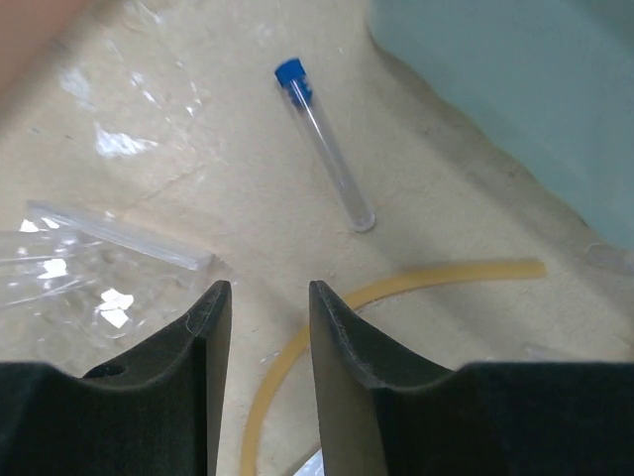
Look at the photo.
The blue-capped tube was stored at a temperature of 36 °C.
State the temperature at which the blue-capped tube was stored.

36 °C

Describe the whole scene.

A clear tube with a blue cap lies on a pale beige surface, above a curved length of tan tubing. A clear plastic bag is on the left, and a large pale blue-green object fills the upper right corner. Two black gripper fingers reach in from the bottom edge.

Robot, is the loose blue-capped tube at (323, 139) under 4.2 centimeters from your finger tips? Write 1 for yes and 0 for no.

0

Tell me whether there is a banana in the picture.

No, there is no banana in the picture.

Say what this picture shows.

It shows a black gripper over a beige surface with a blue-capped clear tube, a curved piece of tan tubing, a clear plastic bag and a large pale blue-green object.

